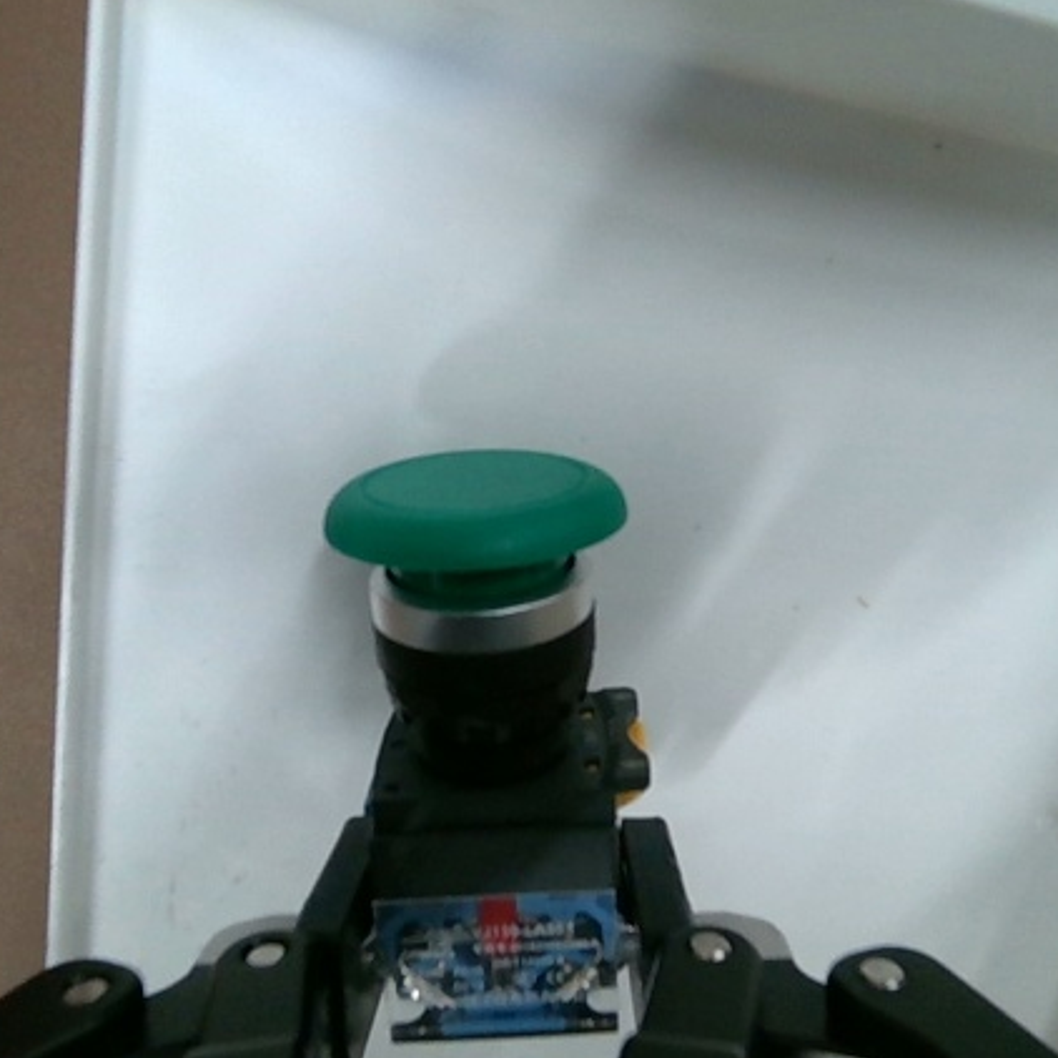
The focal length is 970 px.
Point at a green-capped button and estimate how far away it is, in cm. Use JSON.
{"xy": [460, 522], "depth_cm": 12.5}
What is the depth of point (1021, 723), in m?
0.201
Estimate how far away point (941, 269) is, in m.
0.171
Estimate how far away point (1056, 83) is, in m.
0.120
